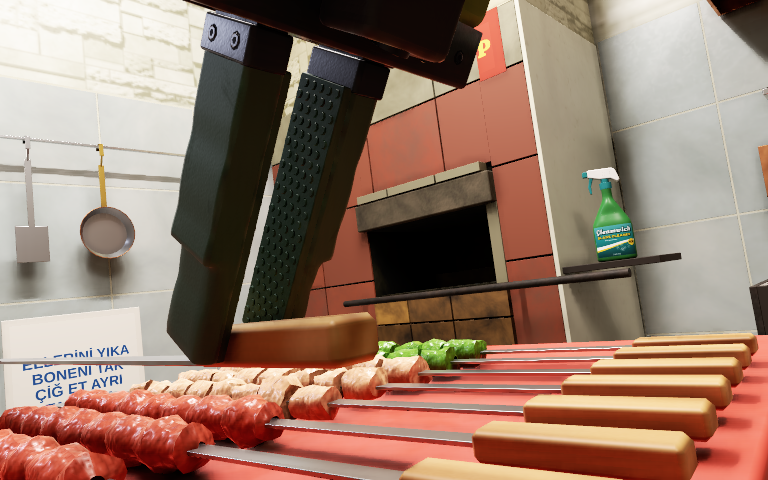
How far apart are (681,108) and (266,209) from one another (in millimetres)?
1697

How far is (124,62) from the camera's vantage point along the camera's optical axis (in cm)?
207.8

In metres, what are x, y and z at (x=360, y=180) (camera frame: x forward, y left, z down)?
(2.106, 0.092, -0.232)

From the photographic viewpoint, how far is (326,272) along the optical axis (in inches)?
88.54

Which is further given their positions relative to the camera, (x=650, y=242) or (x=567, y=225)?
(x=650, y=242)

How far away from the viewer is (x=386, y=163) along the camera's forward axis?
2.012 meters

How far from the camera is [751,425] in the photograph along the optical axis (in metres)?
0.249

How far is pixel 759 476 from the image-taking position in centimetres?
19.7

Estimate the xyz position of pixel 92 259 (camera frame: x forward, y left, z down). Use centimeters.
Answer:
(187.7, 101.4, 6.8)

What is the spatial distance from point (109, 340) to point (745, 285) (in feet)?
7.028

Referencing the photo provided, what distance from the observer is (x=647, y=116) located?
195.4cm

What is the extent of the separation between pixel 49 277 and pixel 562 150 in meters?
1.710

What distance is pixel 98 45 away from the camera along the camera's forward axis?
2015 mm

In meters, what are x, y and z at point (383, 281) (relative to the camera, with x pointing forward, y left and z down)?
(2.110, 0.002, 0.162)

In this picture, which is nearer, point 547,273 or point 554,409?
point 554,409

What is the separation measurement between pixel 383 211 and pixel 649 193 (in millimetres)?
965

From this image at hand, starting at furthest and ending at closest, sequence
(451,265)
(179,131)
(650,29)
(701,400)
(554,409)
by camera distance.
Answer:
(451,265) > (179,131) > (650,29) > (554,409) > (701,400)

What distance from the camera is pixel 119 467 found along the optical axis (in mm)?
246

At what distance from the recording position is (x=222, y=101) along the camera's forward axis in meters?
0.153

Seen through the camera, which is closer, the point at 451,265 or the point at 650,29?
the point at 650,29

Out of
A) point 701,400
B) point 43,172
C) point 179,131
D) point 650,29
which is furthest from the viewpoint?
point 179,131

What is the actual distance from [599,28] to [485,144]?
798 mm

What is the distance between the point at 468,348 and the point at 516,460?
0.976 ft
